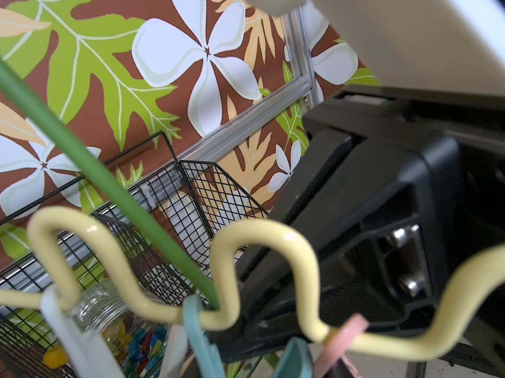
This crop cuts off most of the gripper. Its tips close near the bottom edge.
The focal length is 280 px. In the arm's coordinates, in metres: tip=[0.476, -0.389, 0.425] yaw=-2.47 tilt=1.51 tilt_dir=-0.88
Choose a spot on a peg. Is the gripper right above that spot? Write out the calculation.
Peg: pixel (210, 367)
Going straight down, the gripper lands at: (269, 369)
Gap right in the picture ≈ -0.012 m
Gap up in the picture ≈ -0.010 m
Picture right, in the arm's axes = (cos(yaw), sin(yaw)) = (cos(-2.47), sin(-2.47)) = (-0.783, -0.622)
Picture up, in the arm's axes = (-sin(yaw), cos(yaw)) = (0.622, -0.783)
Move = gap right * picture right + gap up * picture up = -0.012 * (-0.783, -0.622) + (-0.010) * (0.622, -0.783) = (0.003, 0.015) m
Goal = tip + move = (0.476, -0.389) + (0.003, 0.015) = (0.479, -0.374) m
Distance to move = sqrt(0.003^2 + 0.015^2) = 0.015 m
Lined up (within 0.02 m)? 0.015 < 0.02, so yes
